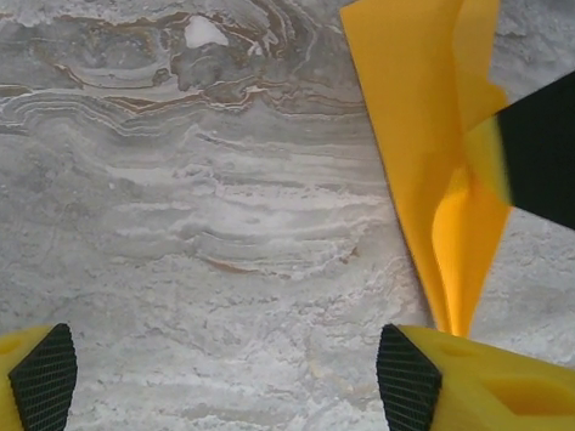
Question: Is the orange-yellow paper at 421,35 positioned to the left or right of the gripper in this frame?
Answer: Right.

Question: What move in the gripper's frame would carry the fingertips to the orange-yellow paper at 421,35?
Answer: 10.4 cm to the right, 2.9 cm up, 19.3 cm forward.

